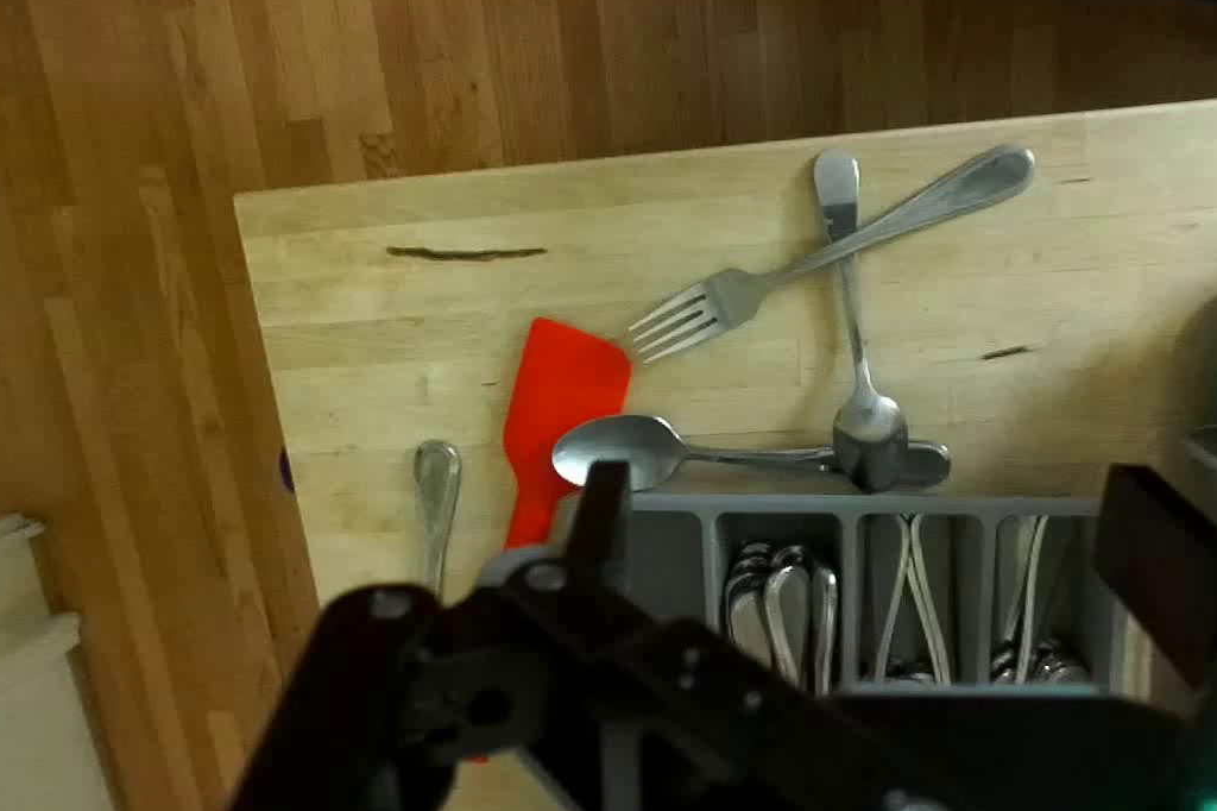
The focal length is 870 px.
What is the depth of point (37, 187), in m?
1.449
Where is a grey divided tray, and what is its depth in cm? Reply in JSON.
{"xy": [667, 528], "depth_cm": 45.1}
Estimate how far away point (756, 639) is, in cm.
41.9
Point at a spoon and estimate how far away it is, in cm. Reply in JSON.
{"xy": [866, 421], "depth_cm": 42.0}
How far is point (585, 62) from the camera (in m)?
1.281
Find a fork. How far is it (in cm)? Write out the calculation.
Position in the image: (704, 310)
Opposite edges: (631, 345), (1032, 155)
Apparent span = sqrt((1032 - 631)^2 + (345 - 155)^2) = 444 px
Physical span: about 20.3 cm
Distance from the camera = focal length * physical span / apparent span = 870 * 20.3 / 444 = 39.8 cm
